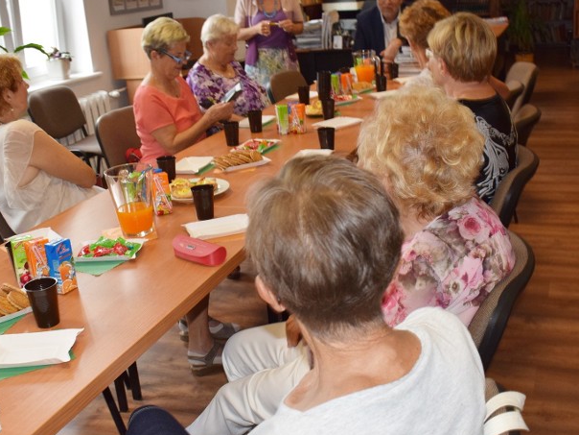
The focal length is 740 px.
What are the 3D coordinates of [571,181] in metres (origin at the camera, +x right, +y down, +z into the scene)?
(1.83, -0.23, 4.85)

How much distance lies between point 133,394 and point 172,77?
148cm

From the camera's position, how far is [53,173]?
2630 mm

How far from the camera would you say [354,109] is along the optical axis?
366 cm

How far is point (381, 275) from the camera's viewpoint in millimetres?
1064

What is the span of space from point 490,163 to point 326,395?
1.60 m

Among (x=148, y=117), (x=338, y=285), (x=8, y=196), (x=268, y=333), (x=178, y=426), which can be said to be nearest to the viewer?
(x=338, y=285)

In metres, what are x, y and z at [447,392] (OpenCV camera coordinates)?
(0.22, 0.25, 1.07)

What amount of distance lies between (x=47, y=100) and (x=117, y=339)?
336 cm

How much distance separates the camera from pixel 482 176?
2466 millimetres

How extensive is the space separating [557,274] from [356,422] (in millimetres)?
2775

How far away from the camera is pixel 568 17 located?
11.5 metres

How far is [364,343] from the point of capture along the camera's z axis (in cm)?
107

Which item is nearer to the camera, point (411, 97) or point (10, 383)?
point (10, 383)

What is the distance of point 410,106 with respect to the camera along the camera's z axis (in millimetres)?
1732

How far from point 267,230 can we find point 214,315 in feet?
7.53

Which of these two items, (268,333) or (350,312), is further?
(268,333)

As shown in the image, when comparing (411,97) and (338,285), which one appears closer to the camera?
(338,285)

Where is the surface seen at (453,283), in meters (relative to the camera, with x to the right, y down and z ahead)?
(0.34, 0.14, 1.57)

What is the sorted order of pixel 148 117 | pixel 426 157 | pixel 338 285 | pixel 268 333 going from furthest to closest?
1. pixel 148 117
2. pixel 268 333
3. pixel 426 157
4. pixel 338 285

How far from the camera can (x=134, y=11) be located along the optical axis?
6.03 meters

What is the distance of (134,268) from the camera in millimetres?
1895

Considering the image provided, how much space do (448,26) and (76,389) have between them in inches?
75.9
